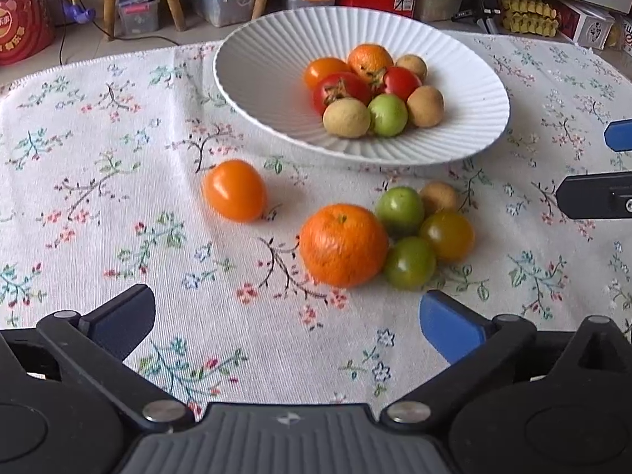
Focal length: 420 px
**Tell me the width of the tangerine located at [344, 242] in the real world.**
40 mm

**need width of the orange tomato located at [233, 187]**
34 mm

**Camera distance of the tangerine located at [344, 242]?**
180 mm

